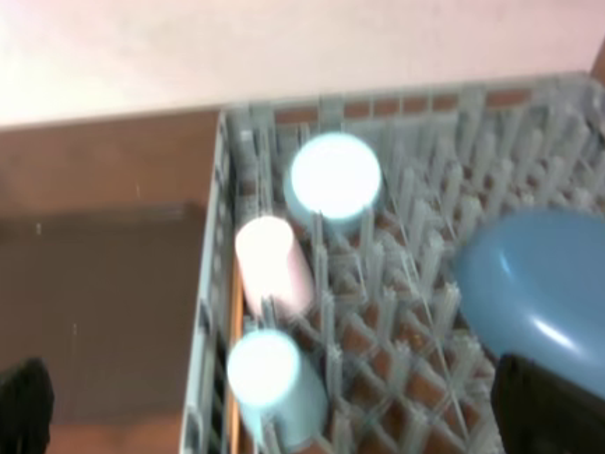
1. Which object, point (63, 263) or point (208, 172), has more distance to the camera?
point (208, 172)
2. If I'm looking through this camera, how far away is point (77, 31)? In metres, please.
0.690 metres
3. What is the depth value of point (236, 122)? In metres, please.
0.611 metres
